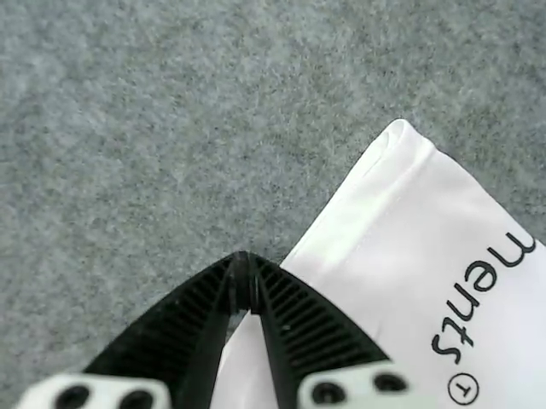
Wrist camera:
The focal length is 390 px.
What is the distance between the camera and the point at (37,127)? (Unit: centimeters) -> ~14.2 cm
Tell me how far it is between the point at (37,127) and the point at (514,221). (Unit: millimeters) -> ~178 mm
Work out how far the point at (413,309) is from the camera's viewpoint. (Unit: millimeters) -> ~139 mm
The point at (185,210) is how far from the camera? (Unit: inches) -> ~5.7 in
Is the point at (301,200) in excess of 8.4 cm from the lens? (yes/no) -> yes
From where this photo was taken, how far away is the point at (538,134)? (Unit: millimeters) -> ~164 mm
